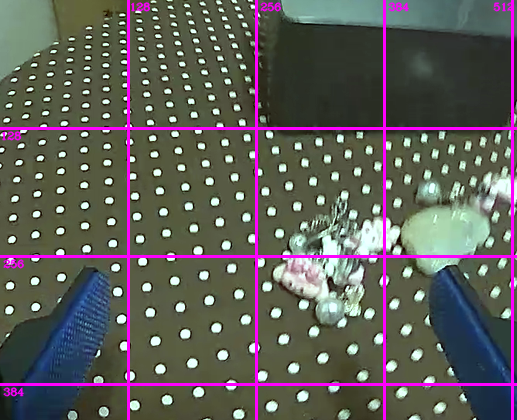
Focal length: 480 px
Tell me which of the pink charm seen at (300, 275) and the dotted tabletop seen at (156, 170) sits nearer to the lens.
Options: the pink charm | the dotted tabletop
the pink charm
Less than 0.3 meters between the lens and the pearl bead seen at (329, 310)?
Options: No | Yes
Yes
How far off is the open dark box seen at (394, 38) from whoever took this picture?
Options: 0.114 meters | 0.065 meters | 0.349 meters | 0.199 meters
0.199 meters
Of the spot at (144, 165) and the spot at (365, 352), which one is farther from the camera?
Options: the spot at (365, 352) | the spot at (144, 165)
the spot at (144, 165)
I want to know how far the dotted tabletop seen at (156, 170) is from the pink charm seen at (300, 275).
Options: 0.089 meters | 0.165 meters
0.089 meters
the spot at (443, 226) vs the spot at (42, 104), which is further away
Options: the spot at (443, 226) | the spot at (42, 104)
the spot at (42, 104)
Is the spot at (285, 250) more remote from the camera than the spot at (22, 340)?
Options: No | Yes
Yes
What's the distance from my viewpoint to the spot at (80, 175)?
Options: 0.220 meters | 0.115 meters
0.220 meters
